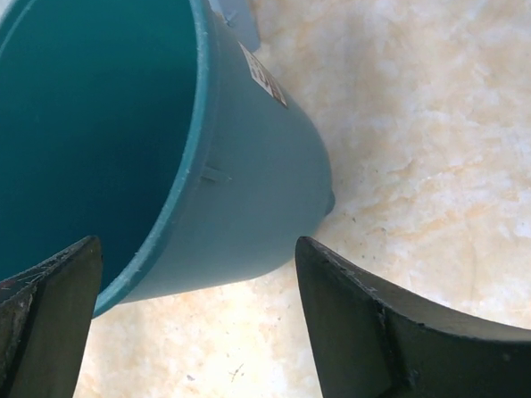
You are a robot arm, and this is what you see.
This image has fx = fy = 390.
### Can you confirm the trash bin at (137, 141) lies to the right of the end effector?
No.

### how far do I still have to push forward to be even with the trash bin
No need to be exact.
225 millimetres.

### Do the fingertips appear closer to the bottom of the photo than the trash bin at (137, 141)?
Yes.

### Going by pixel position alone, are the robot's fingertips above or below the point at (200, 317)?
Above.

